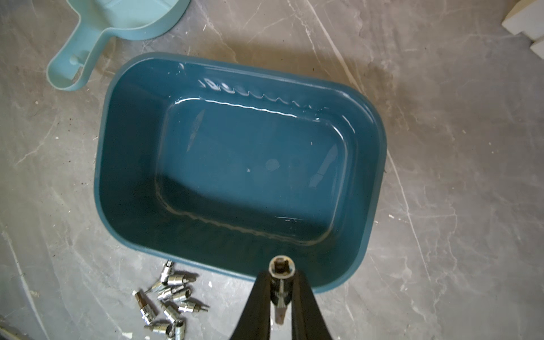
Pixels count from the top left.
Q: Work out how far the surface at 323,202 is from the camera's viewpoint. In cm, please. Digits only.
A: 22
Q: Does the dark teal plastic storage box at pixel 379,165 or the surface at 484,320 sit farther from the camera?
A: surface at 484,320
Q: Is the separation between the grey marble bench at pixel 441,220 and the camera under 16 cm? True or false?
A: false
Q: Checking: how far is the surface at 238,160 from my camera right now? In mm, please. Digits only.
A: 231
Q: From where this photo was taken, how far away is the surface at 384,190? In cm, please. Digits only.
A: 22
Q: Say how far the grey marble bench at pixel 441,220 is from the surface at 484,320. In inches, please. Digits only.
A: 5
